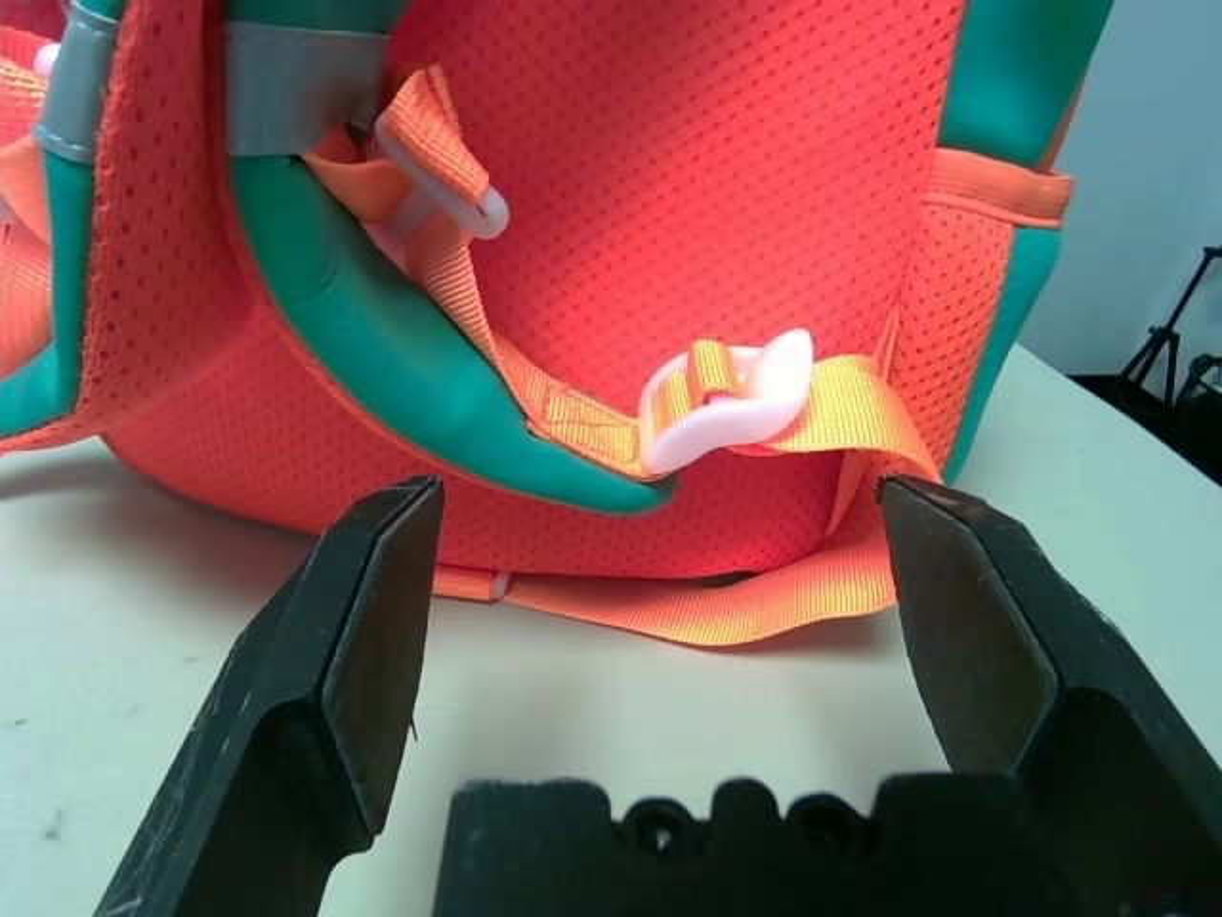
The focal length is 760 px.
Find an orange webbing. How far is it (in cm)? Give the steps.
Location: (1007, 191)
Edges: (993, 217), (1006, 163)
Size in the image = sqrt((1006 - 993)^2 + (217 - 163)^2) = 56 px
Actual size: about 1.1 cm
Depth = focal length * actual size / size in the image = 760 * 1.1 / 56 = 14.9 cm
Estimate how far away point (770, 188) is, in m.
0.15
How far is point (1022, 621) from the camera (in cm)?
8.5
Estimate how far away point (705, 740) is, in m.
0.16
